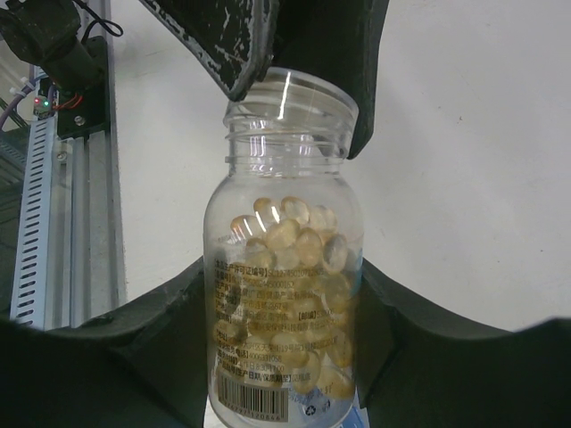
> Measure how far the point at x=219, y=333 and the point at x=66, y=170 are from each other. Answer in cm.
approx. 44.0cm
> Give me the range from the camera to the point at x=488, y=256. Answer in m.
approx. 0.329m
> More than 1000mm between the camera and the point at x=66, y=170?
no
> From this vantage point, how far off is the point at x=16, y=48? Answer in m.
approx. 0.407m
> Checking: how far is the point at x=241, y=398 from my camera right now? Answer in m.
approx. 0.091m
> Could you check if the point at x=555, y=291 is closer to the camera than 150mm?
no
